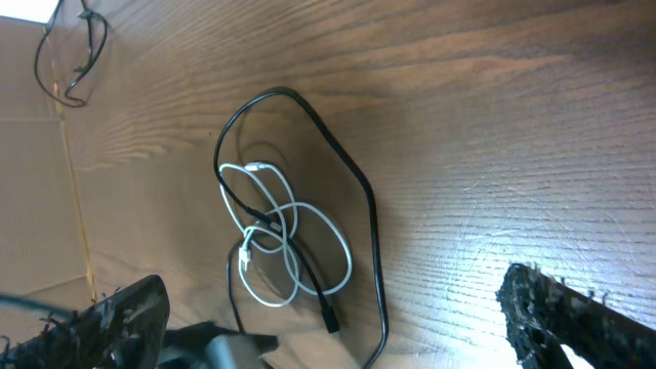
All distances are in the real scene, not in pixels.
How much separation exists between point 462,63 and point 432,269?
0.135m

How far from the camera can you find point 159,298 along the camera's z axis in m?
0.091

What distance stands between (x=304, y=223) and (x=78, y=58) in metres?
0.642

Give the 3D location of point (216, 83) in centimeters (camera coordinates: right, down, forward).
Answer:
(-11.8, -10.8, 36.1)

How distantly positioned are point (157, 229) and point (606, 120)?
546mm

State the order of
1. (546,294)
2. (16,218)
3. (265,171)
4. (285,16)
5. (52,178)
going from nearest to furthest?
(546,294) < (285,16) < (265,171) < (16,218) < (52,178)

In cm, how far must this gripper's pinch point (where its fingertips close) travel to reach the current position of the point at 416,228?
15.2

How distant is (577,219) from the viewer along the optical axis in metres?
0.172

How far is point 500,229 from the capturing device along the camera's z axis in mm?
198

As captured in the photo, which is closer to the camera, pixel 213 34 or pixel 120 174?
pixel 213 34

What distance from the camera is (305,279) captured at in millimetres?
313

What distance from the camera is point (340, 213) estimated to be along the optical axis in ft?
0.902

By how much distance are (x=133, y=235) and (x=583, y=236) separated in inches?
25.01

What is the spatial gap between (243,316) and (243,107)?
24.3 centimetres

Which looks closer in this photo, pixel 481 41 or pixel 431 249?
pixel 481 41

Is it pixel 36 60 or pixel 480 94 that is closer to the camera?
pixel 480 94

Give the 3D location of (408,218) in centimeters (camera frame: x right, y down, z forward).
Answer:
(5.9, 2.6, 23.6)

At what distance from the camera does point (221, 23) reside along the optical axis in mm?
340

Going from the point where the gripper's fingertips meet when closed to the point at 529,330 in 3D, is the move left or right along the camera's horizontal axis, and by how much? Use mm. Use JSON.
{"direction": "right", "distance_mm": 51}

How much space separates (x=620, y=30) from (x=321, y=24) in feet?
0.605

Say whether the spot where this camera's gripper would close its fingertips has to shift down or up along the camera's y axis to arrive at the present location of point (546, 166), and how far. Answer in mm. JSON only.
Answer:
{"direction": "up", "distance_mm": 44}

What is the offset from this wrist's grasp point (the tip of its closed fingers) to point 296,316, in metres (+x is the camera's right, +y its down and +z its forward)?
(-0.028, 0.098, 0.236)

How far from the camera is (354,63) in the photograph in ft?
0.807

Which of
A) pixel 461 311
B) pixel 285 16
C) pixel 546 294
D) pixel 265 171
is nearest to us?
pixel 546 294

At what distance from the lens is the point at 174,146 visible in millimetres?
442

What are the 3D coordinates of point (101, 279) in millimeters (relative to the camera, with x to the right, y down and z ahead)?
(-518, 224, 765)

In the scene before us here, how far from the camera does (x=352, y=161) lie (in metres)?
0.260
